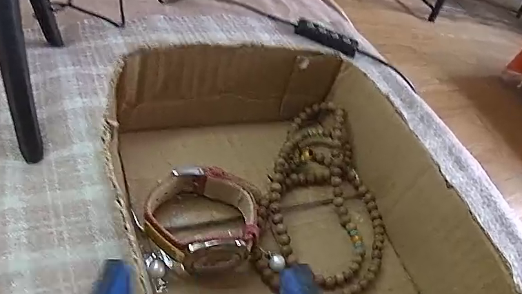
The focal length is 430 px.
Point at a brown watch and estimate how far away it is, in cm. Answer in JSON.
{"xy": [215, 251], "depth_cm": 20.2}
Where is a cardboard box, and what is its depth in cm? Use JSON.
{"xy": [200, 104], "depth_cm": 28.1}
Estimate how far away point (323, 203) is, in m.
0.263
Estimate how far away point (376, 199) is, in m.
0.266
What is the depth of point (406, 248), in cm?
24.2
